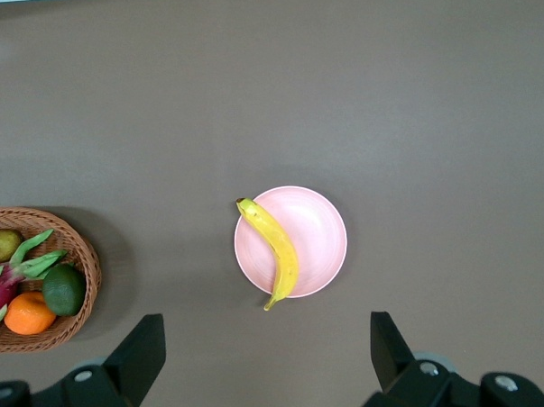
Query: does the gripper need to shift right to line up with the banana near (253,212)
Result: No.
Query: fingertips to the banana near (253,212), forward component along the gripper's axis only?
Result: 42.1 centimetres.
